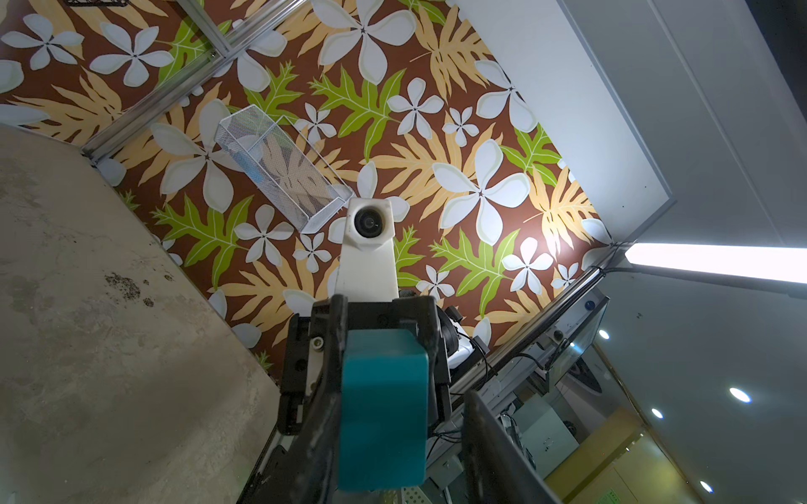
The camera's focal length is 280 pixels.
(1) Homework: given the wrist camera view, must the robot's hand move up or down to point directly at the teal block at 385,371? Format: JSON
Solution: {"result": "up"}
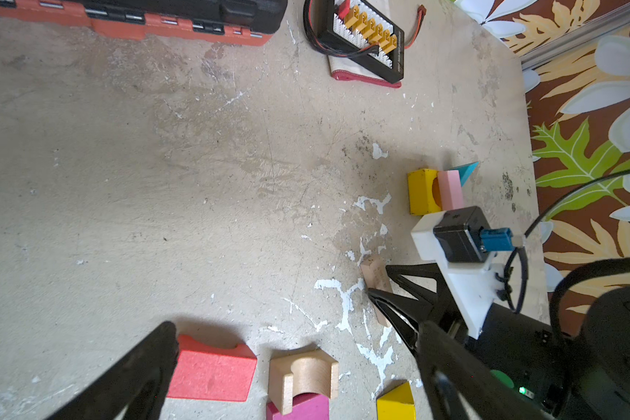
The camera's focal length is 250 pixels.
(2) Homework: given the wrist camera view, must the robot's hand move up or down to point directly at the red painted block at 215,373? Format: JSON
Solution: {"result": "down"}
